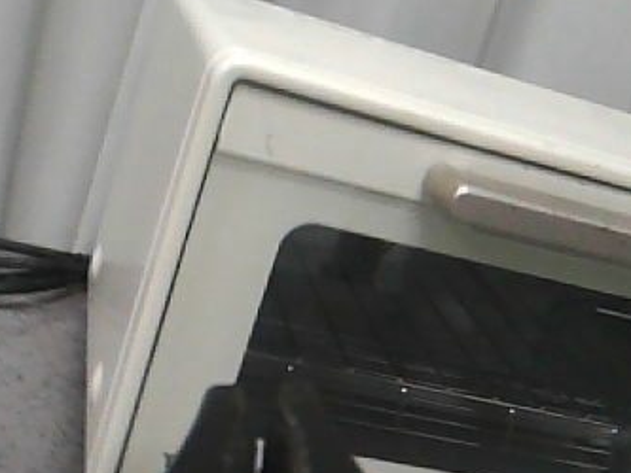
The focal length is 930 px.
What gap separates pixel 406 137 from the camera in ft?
1.091

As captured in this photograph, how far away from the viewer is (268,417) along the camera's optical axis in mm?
103

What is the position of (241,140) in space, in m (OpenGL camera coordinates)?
(-0.026, 0.033, -0.321)

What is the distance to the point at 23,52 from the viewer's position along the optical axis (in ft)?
1.916

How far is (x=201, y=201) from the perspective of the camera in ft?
1.071

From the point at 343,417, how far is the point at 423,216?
0.086m

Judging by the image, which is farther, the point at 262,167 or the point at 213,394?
the point at 262,167

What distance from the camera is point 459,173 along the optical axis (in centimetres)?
33.3

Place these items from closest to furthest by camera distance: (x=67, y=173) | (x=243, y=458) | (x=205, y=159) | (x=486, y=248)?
(x=243, y=458) < (x=205, y=159) < (x=486, y=248) < (x=67, y=173)

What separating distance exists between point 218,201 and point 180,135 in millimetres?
27

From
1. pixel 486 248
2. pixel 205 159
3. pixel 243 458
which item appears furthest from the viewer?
pixel 486 248

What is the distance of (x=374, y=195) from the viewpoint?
33.6 centimetres

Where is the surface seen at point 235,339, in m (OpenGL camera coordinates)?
(-0.030, -0.038, -0.347)

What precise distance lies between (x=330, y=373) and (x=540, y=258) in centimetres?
9.0

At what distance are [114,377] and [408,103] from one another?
147 mm

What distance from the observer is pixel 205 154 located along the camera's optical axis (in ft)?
1.045

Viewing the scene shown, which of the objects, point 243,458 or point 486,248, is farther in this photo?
point 486,248

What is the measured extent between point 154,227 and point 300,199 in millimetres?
54

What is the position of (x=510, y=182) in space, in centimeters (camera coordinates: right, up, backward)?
(7.1, 2.0, -34.3)

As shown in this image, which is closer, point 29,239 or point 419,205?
point 419,205

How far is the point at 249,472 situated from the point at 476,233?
0.265m

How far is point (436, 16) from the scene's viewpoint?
622 mm

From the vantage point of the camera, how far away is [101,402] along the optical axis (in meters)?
0.361
